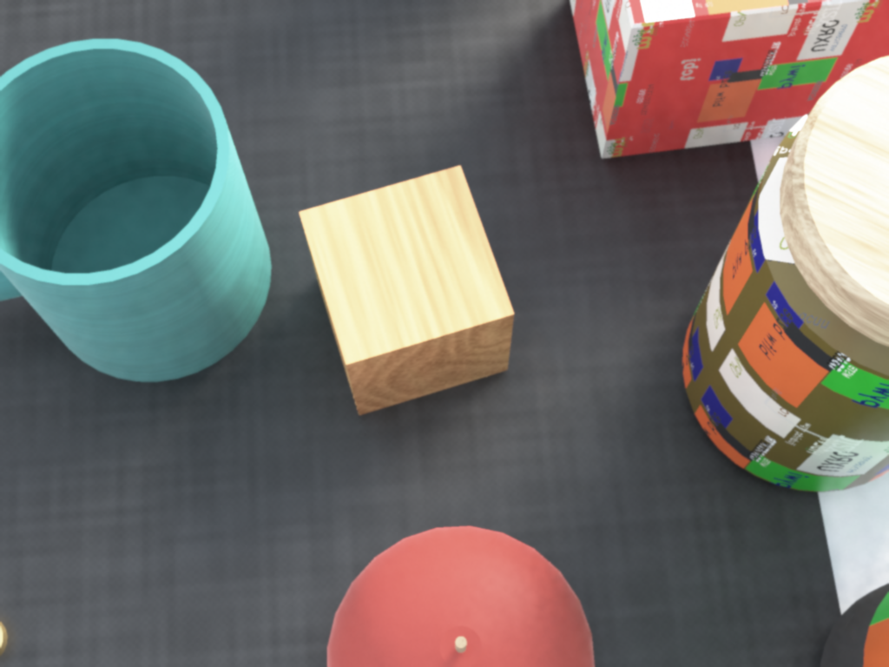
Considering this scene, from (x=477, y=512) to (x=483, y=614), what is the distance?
0.234 feet

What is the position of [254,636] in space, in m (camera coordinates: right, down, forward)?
(-0.053, 0.085, 0.348)

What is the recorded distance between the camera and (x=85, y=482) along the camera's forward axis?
0.364 m

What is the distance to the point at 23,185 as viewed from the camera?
35.4 cm

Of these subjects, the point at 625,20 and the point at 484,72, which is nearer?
the point at 625,20

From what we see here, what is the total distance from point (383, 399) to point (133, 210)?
0.334 ft

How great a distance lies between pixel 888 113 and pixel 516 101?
0.163 metres

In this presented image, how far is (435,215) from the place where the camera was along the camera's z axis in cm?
34.1

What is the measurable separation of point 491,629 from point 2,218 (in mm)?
174

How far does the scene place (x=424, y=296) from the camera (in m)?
0.333

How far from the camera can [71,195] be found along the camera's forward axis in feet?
1.248

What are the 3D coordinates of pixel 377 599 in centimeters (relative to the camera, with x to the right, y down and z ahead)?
(-1.6, 6.4, 29.8)

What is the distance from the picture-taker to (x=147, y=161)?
0.385 meters

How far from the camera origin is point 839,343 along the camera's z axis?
0.264 metres

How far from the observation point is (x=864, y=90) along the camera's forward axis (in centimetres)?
26.4

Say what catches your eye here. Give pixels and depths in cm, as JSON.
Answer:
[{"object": "block", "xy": [410, 288], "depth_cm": 33.4}]

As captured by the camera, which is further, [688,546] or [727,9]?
[688,546]

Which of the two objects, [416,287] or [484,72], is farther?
[484,72]
